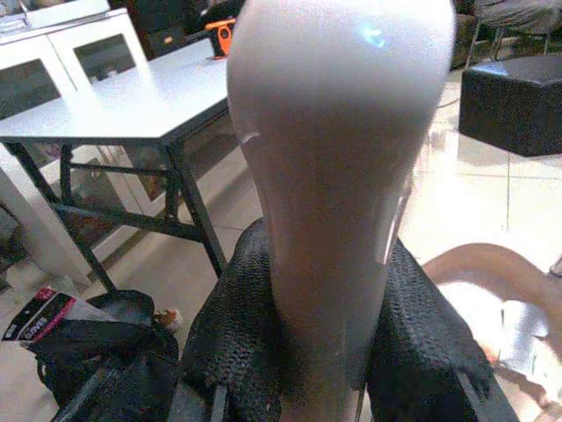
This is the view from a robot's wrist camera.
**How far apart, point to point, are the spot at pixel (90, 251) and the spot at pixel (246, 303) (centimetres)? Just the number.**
118.1

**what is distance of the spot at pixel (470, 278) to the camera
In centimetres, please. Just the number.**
51.9

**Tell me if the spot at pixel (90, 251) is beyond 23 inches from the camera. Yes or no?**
Yes

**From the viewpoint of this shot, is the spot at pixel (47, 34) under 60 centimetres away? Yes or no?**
No

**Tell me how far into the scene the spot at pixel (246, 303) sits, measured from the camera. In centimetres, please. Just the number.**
6.1

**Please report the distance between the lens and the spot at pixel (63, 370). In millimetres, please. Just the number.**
821

